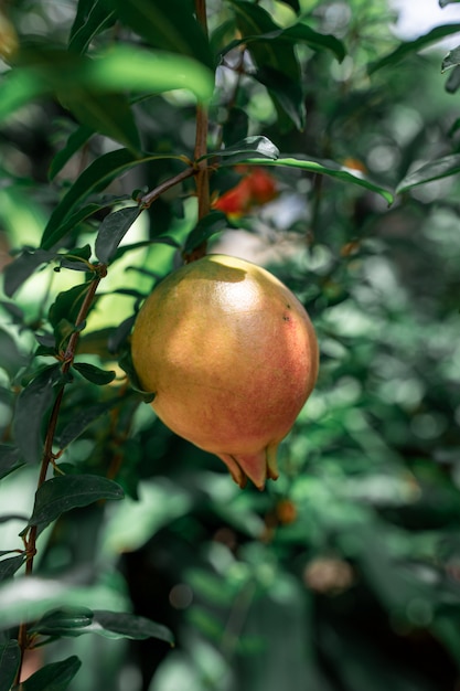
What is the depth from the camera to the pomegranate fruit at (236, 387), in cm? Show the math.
Edge pixels: (148, 295), (298, 415)
True size parallel to the image plane ≈ 10.2 cm
Size in pixels = √((298 - 148)² + (415 - 295)²) = 192 px
Focal length ≈ 690 px
Distance from the camera = focal length · true size / size in pixels = 690 · 10.2 / 192 = 36.7 cm
